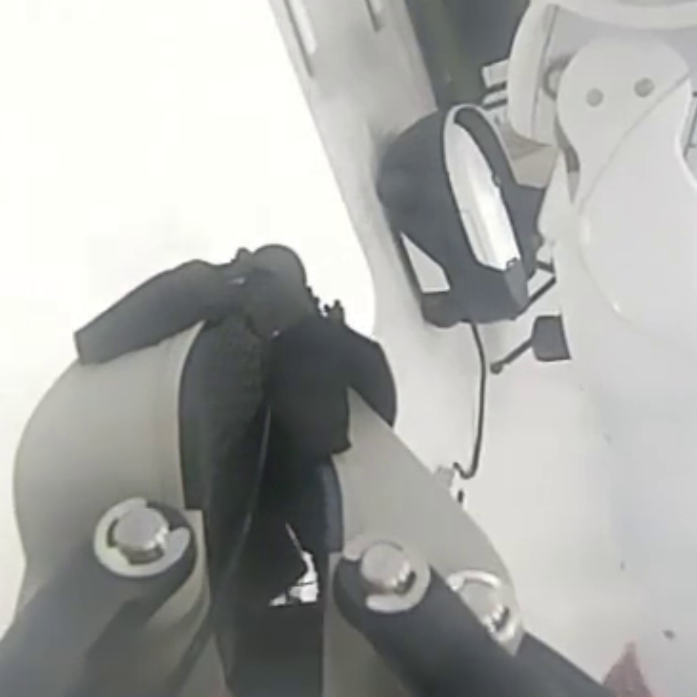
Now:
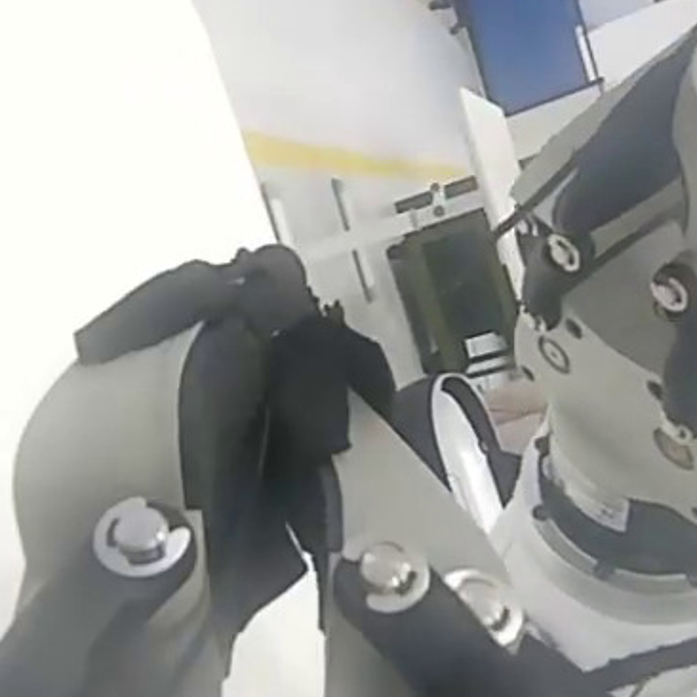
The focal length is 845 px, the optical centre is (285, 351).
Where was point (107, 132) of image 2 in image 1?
out of view
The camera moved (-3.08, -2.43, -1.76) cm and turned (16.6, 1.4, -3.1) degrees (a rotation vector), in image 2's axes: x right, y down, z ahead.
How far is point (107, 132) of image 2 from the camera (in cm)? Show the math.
Match in image 1: out of view, so can't triangulate
Depth by eye ~ 57.4 cm
